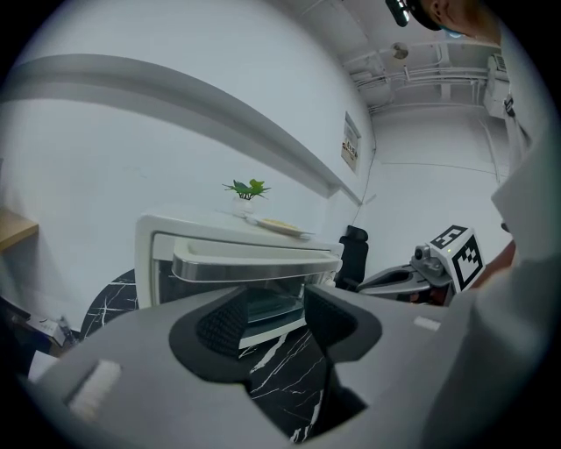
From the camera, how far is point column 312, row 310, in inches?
around 3.1 in
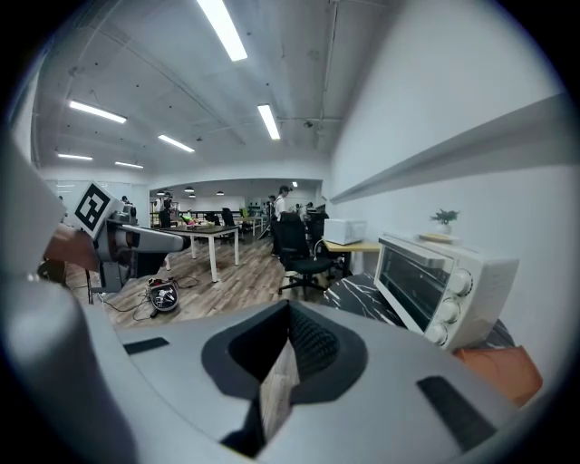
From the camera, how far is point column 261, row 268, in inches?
around 97.0 in
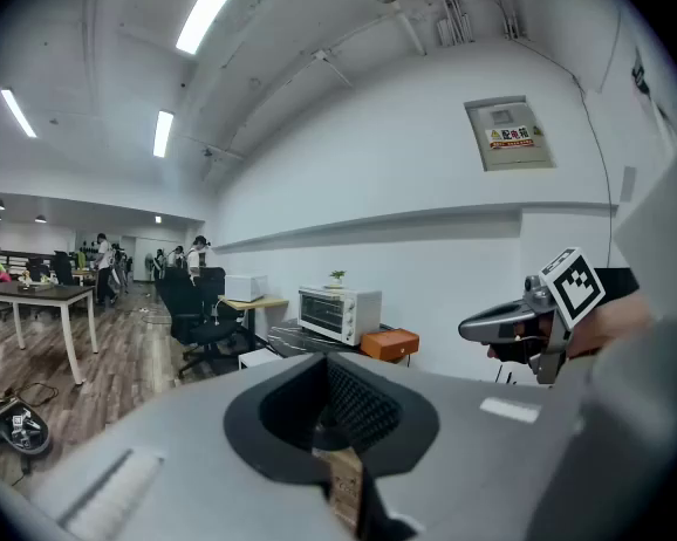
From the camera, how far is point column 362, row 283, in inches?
around 55.6 in
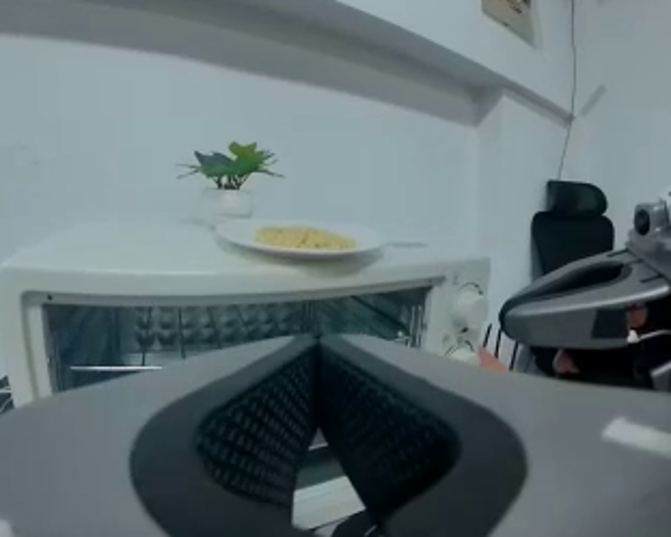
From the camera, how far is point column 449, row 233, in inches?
around 45.3 in
